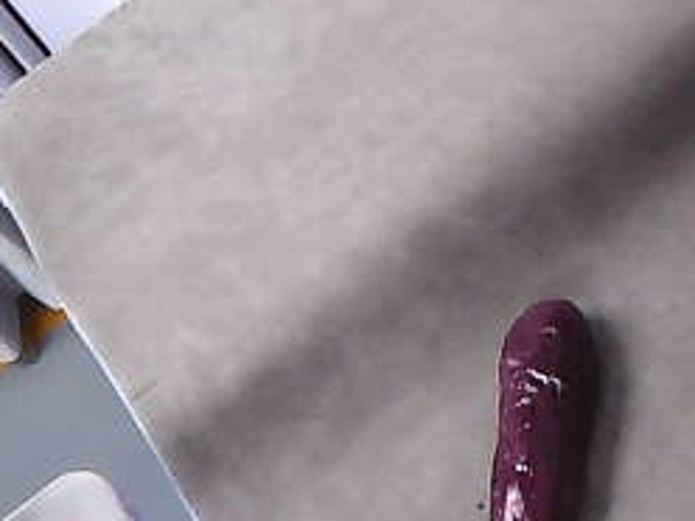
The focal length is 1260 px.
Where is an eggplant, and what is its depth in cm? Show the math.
Location: (539, 443)
Edge pixels: (488, 487), (583, 495)
Size in the image = sqrt((583 - 488)^2 + (495 - 487)^2) = 95 px
Actual size ≈ 4.2 cm
Depth = focal length * actual size / size in the image = 1260 * 4.2 / 95 = 55.7 cm
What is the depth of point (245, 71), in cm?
81.1
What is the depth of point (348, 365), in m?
0.639
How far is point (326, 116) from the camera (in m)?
0.757
